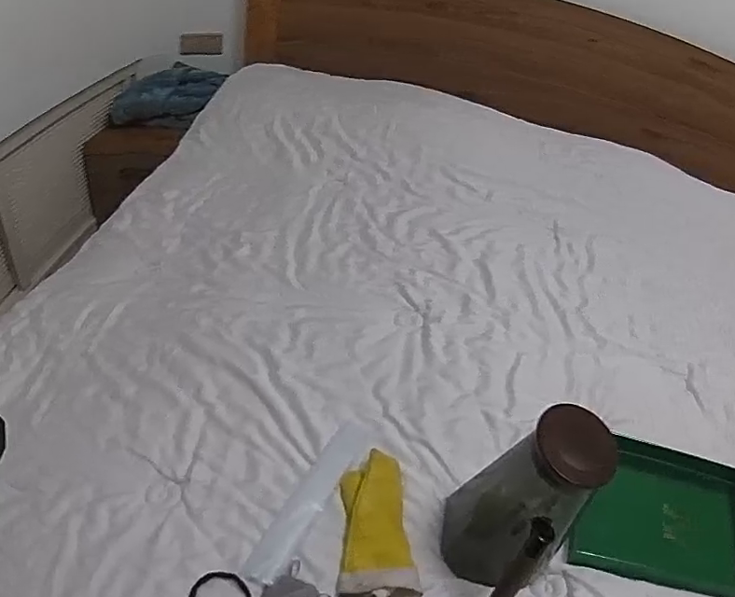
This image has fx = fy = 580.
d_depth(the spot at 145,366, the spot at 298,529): 15.9 cm
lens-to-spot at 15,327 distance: 73.0 cm
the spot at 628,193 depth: 126.4 cm
